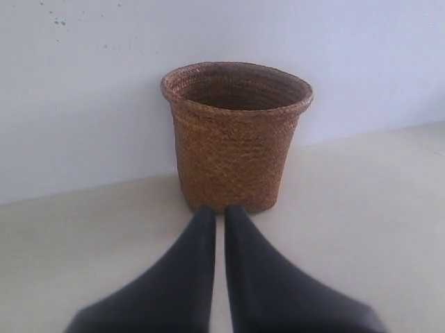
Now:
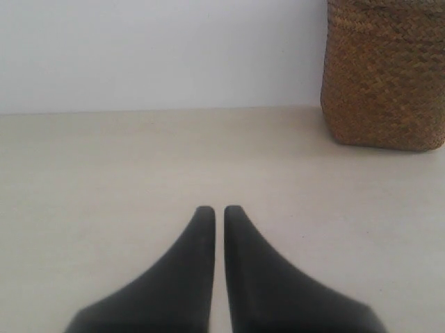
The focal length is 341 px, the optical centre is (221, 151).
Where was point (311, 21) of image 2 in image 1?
[159, 106]
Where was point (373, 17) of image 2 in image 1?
[204, 122]
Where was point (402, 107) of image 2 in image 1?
[239, 185]
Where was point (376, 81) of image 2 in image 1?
[216, 168]
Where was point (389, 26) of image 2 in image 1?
[217, 129]
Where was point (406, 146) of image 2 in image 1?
[249, 210]
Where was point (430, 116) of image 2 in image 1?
[261, 188]
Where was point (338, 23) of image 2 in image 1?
[179, 121]
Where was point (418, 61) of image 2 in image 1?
[244, 153]
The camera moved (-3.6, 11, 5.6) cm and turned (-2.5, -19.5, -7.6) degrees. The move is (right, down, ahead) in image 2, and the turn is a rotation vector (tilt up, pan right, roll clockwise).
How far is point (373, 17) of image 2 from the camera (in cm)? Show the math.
Match in image 1: (204, 122)
Lens distortion: small
With the camera's turn undone = (204, 122) rotated by (2.5, 19.5, 7.6) degrees = (328, 111)
Disparity in y = 111 - 17 = 94 px
Pixels from centre = 111 - 151 = -40 px
Depth = (focal length · move down - pixels from centre · move ahead) / disparity = (341 · 11 - (-40) · 5.6) / 94 = (3751 - (-224)) / 94 = 3975 / 94 = 42.3 cm
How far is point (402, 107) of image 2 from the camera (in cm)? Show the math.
Match in image 1: (239, 185)
Lens distortion: small
With the camera's turn undone = (239, 185) rotated by (2.5, 19.5, 7.6) degrees = (358, 182)
Disparity in y = 182 - 107 = 75 px
Pixels from centre = 182 - 151 = 31 px
Depth = (focal length · move down - pixels from centre · move ahead) / disparity = (341 · 11 - 31 · 5.6) / 75 = (3751 - 173.6) / 75 = 3577.4 / 75 = 47.7 cm
